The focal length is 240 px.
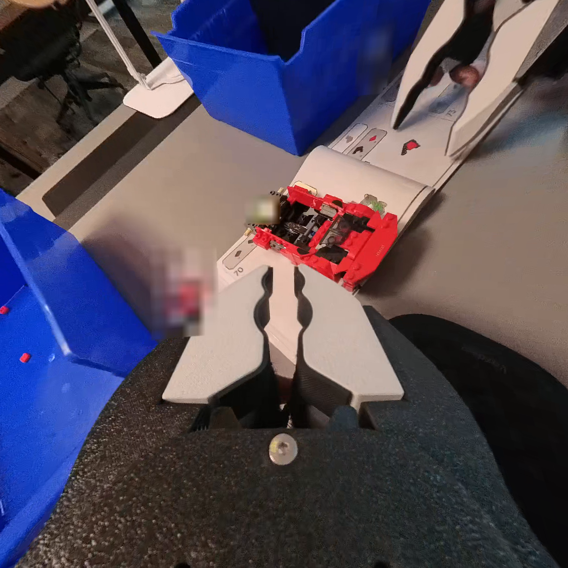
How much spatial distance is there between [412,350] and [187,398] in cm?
6.9

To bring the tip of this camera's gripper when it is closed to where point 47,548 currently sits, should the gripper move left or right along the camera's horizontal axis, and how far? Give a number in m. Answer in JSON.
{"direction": "left", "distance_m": 0.041}

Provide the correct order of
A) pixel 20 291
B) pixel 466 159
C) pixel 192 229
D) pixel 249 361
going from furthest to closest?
pixel 20 291 → pixel 192 229 → pixel 466 159 → pixel 249 361

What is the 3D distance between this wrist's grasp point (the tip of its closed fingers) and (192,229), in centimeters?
18.1

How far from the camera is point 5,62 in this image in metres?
1.012

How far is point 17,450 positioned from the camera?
0.220 meters

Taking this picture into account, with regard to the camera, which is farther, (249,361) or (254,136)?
(254,136)

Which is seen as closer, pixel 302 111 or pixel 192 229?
pixel 302 111

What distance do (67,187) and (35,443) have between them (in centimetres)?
37.1

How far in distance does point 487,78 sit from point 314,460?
0.272 meters

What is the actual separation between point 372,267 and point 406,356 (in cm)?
10.8

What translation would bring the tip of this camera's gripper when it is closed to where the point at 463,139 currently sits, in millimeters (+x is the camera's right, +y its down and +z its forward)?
(151, -113, 57)

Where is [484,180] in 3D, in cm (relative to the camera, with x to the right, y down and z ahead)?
(17.6, -9.1, 20.9)

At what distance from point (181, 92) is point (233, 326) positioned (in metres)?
0.494

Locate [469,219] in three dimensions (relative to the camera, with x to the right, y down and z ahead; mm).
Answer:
(155, -54, 199)

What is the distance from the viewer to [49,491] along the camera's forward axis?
0.481 feet

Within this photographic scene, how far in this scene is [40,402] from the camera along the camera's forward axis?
9.24 inches

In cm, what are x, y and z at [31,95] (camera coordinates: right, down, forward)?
(-269.6, -201.1, 254.1)

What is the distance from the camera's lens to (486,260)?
0.604 feet

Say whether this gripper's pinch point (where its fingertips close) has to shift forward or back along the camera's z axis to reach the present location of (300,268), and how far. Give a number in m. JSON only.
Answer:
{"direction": "back", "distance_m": 0.024}

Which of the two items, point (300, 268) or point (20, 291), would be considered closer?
point (300, 268)

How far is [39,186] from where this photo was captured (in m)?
0.419

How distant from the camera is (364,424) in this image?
0.062 m

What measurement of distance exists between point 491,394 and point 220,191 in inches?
12.09

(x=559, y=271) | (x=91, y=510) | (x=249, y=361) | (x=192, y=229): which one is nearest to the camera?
(x=91, y=510)

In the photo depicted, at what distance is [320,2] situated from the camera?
259mm

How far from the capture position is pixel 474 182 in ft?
0.690
